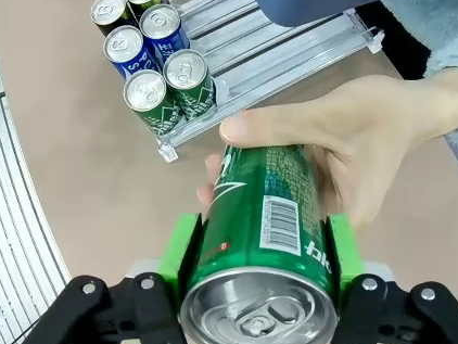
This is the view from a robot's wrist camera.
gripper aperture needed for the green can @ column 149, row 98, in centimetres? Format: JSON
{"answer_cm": 4.6}
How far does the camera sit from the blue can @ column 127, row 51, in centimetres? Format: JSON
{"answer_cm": 45.5}
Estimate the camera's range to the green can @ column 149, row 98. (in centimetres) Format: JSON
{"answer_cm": 43.9}
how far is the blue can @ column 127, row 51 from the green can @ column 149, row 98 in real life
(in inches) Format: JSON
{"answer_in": 2.8}
